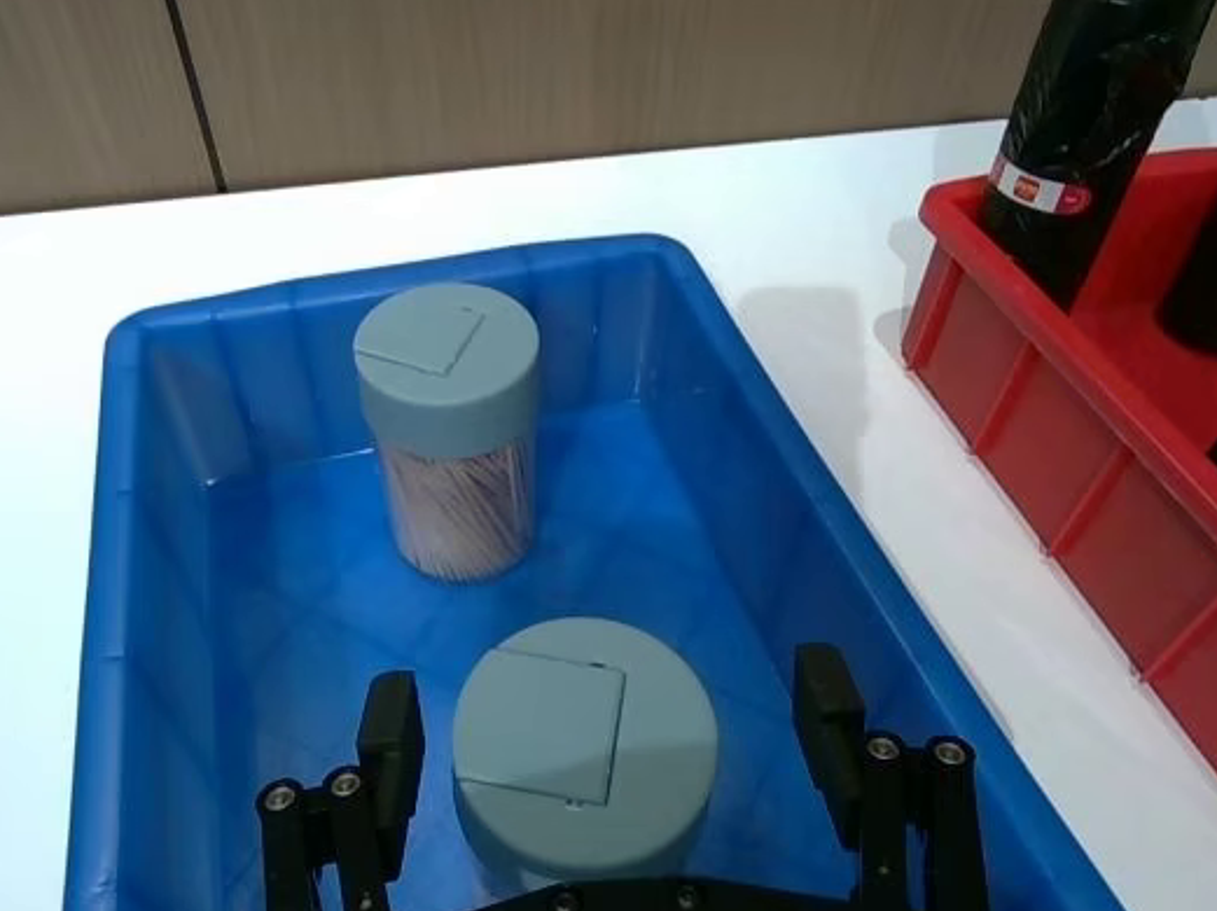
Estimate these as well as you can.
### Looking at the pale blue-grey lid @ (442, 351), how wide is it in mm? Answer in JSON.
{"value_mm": 44}

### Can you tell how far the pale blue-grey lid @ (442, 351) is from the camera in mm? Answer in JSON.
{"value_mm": 236}

